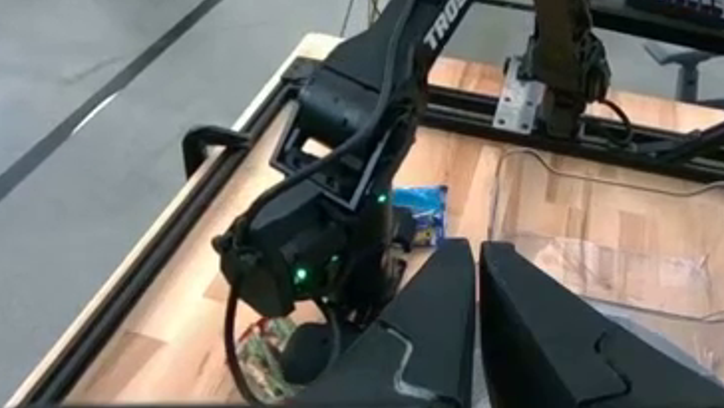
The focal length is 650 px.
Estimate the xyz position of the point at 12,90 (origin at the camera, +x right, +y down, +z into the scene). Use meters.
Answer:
(-1.220, -0.402, 2.340)

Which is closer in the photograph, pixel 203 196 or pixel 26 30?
pixel 203 196

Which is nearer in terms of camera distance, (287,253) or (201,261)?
(287,253)

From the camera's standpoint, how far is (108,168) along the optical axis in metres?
2.039

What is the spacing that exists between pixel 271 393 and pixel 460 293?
1.609ft

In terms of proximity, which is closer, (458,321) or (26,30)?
(458,321)

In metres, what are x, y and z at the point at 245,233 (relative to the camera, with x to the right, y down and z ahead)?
(-0.071, 0.018, 0.410)

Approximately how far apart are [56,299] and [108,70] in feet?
3.432

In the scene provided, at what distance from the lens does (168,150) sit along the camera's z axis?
209.8 cm

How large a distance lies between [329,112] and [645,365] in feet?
1.206

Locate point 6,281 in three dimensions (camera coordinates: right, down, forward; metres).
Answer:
(-0.896, 0.193, 1.730)

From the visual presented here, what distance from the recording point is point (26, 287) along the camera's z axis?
1.717m

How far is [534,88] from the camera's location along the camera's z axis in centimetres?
85.1

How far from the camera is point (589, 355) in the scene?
2.61 inches

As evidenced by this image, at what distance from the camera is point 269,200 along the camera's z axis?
414 millimetres

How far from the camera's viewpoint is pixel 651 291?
642 mm

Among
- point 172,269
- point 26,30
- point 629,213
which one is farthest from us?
point 26,30

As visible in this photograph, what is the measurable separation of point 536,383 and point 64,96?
250.2 cm

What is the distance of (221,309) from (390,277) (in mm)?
188

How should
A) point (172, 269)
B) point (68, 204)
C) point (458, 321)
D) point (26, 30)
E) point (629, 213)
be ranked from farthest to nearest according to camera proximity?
point (26, 30) > point (68, 204) > point (629, 213) > point (172, 269) > point (458, 321)

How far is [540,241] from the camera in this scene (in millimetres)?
693

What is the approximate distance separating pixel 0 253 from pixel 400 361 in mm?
1986

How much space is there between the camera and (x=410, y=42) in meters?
0.418
